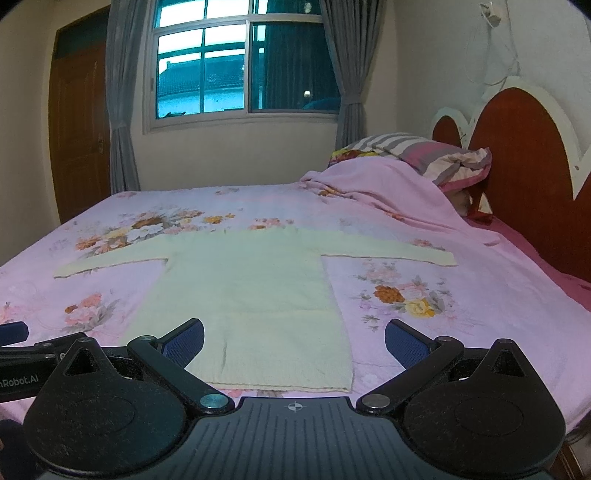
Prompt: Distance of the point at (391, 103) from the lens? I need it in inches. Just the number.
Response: 74.8

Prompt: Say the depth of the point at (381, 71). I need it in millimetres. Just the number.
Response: 1786

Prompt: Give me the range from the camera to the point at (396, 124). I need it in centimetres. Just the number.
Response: 195.2

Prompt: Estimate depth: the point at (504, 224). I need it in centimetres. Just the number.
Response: 84.6

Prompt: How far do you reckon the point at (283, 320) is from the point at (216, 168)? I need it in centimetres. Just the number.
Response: 190.1

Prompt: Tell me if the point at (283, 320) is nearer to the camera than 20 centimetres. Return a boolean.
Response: False

